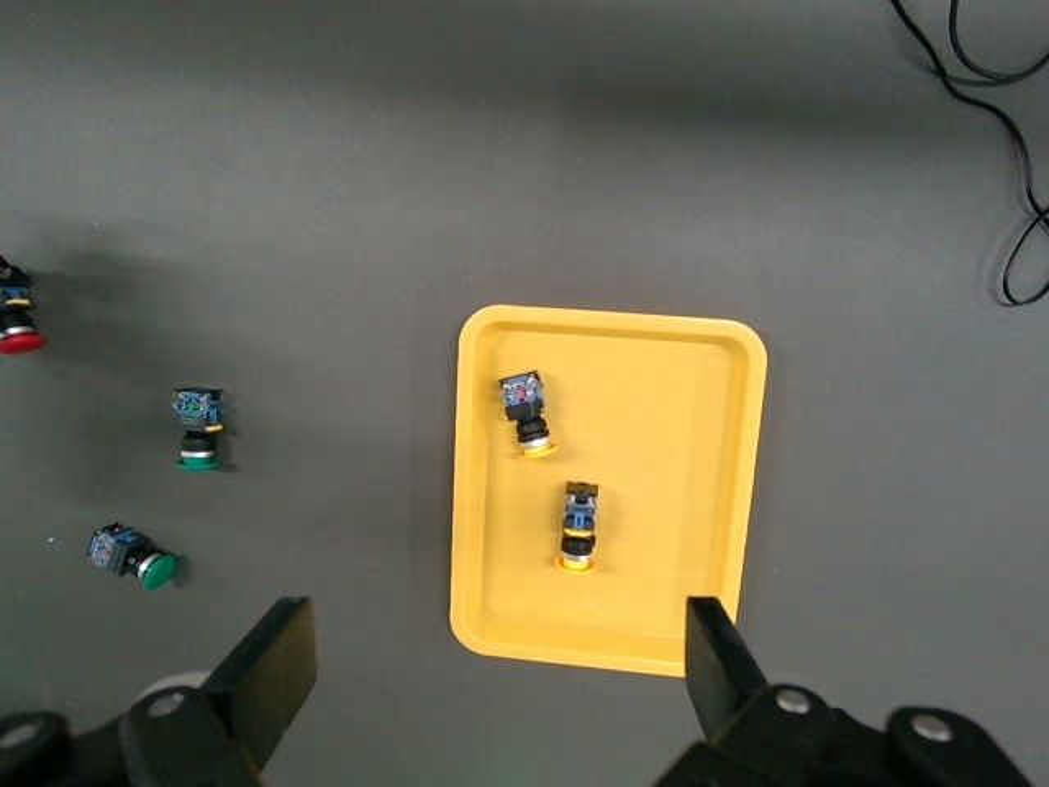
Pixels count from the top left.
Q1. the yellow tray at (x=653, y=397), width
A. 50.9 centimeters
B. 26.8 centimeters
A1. B.

